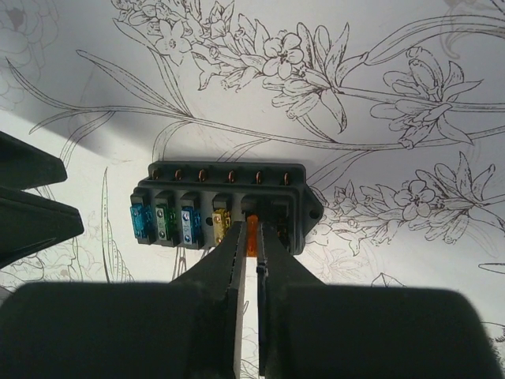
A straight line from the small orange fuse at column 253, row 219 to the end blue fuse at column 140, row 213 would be 6.5 centimeters long.
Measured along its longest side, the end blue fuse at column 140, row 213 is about 2.0 centimeters.
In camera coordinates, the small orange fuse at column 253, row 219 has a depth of 14.5 centimeters.
